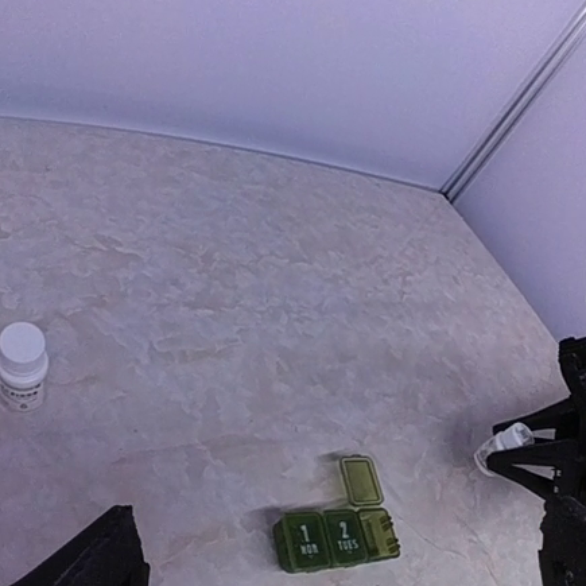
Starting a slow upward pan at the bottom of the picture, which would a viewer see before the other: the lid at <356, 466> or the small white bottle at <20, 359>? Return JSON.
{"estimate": "the lid"}
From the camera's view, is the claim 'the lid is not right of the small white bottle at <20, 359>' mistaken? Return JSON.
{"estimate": "yes"}
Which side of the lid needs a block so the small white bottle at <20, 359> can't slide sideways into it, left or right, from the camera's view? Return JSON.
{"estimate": "left"}
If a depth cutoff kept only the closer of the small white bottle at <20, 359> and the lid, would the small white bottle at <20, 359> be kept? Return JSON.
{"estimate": "yes"}
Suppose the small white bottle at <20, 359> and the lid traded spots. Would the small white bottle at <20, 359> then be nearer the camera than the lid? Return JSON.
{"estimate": "no"}
